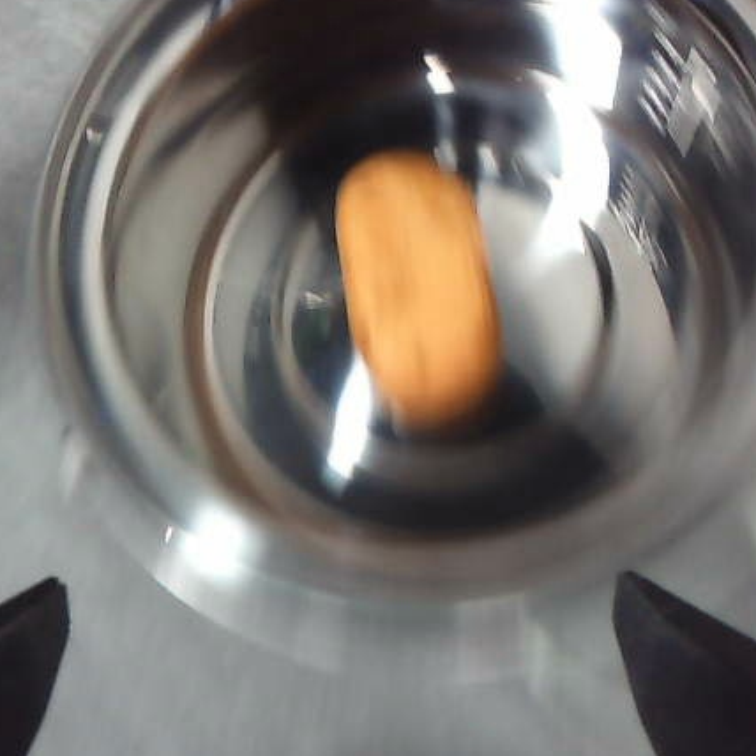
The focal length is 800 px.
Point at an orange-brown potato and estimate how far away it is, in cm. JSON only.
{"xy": [423, 318], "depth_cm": 25.8}
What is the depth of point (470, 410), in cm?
27.6
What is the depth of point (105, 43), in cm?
25.0
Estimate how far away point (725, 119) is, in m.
0.242
